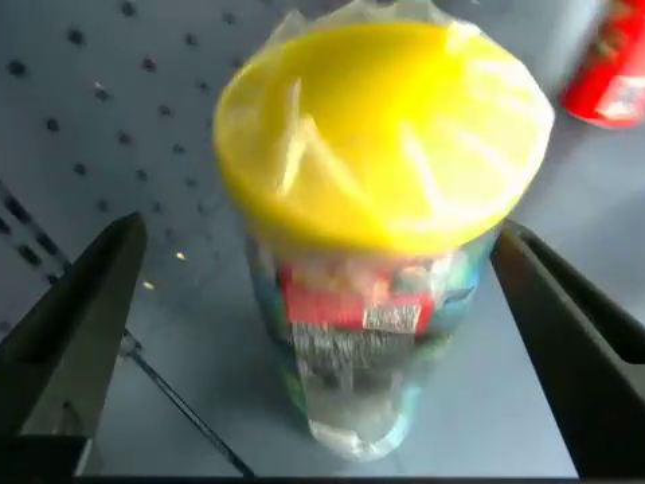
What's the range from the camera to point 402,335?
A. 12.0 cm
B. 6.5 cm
A
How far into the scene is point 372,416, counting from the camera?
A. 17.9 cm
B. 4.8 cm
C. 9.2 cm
A
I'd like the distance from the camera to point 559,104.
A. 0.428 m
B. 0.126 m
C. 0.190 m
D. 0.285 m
A
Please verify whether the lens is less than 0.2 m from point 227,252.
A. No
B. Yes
A
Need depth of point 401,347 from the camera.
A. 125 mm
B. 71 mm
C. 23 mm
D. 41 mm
A
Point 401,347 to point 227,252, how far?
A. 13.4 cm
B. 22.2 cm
B
